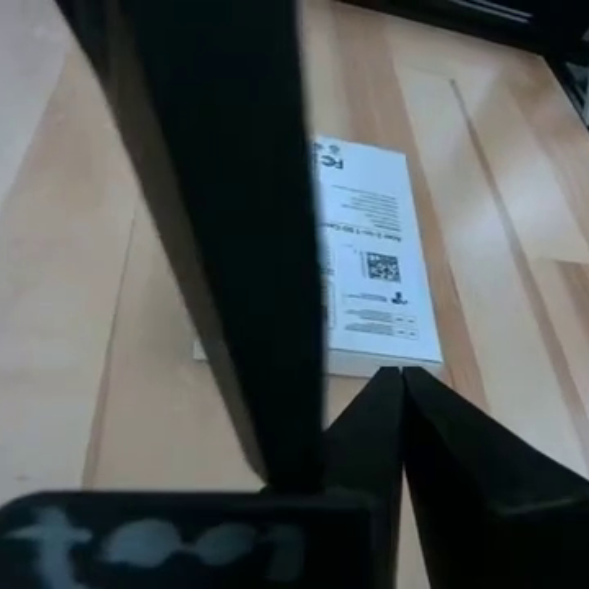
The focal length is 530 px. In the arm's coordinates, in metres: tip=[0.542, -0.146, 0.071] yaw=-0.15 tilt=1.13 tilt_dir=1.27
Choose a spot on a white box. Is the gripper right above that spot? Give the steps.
White box: at (373, 267)
Where the gripper would land: (328, 510)
Offset right in the picture ≈ 0.010 m
Offset up in the picture ≈ 0.088 m
Picture right, in the arm's axes = (cos(yaw), sin(yaw)) = (cos(-0.15), sin(-0.15)) = (0.989, -0.149)
Picture up, in the arm's axes = (-sin(yaw), cos(yaw)) = (0.149, 0.989)
Move = offset right × picture right + offset up × picture up = 0.010 × (0.989, -0.149) + 0.088 × (0.149, 0.989) = (0.023, 0.086) m
Target = tip + move = (0.542, -0.146) + (0.023, 0.086) = (0.565, -0.060) m
Length of the move = √(0.023² + 0.086²) = 0.089 m
Lined up (within 0.02 m)? 0.089 ≥ 0.02, so no
